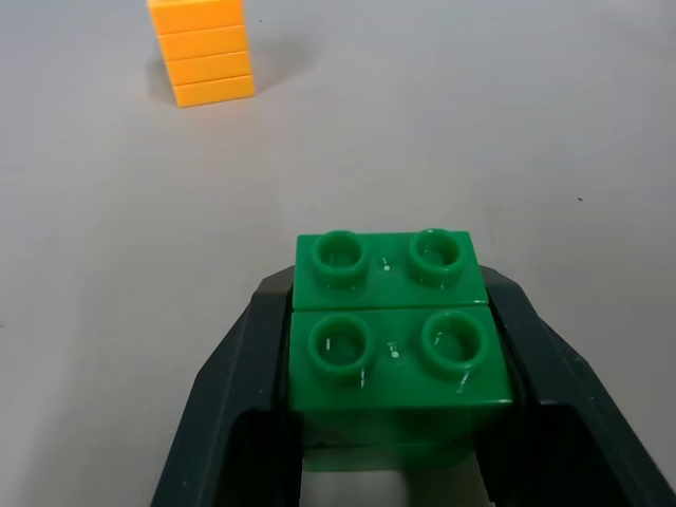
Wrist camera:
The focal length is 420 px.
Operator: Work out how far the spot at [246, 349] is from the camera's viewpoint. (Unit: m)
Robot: About 0.064 metres.
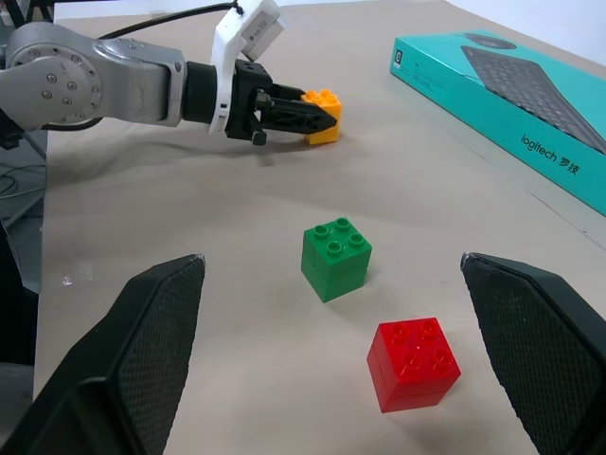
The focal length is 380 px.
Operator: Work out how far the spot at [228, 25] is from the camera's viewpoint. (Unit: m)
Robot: About 0.278 metres.
